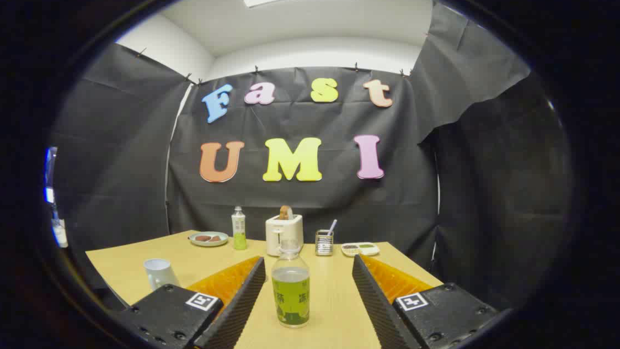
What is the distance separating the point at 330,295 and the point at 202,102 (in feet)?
5.154

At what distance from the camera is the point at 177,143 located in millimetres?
1044

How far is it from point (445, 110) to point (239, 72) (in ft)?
5.000

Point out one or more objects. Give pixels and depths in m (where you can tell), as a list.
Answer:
- wooden table (334,326)
- shallow tray (360,248): 0.668 m
- straw (333,225): 0.777 m
- white cup (158,273)

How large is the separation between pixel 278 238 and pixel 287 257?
0.450 metres

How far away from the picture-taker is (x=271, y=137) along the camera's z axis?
40.24 inches

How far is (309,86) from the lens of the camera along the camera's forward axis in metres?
1.074

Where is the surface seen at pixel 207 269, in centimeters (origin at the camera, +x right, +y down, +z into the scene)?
(-32.5, 33.2, 40.9)

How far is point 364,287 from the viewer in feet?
0.323

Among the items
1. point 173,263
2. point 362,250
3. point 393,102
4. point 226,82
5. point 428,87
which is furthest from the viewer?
point 226,82

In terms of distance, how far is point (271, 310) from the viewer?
252 mm

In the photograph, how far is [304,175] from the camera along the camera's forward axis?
38.15 inches

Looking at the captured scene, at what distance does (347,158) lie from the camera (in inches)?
37.78

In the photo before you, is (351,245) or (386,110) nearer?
(351,245)

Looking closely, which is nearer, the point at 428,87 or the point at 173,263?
the point at 173,263

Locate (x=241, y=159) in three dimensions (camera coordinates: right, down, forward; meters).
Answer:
(-0.411, -0.109, 1.010)

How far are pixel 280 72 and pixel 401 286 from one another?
1.444 metres

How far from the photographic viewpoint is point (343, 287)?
0.370 m
